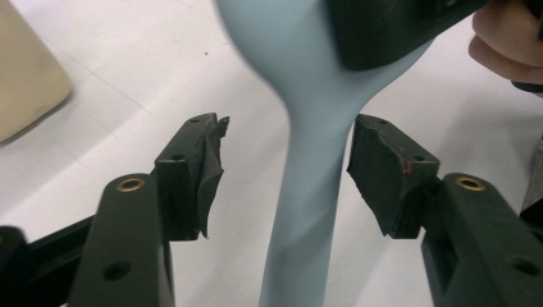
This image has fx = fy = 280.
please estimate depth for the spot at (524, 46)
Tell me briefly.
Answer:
5.0 inches from the camera.
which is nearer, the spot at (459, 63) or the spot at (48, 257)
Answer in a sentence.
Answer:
It looks like the spot at (48, 257) is nearer.
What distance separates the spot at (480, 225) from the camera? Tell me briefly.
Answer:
Roughly 2.4 inches from the viewpoint.
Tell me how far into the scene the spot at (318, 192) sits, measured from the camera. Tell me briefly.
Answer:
About 4.2 inches.
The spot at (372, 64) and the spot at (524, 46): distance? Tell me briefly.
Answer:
Roughly 4.2 inches in a straight line.
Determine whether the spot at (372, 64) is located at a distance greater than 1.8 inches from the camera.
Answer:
Yes
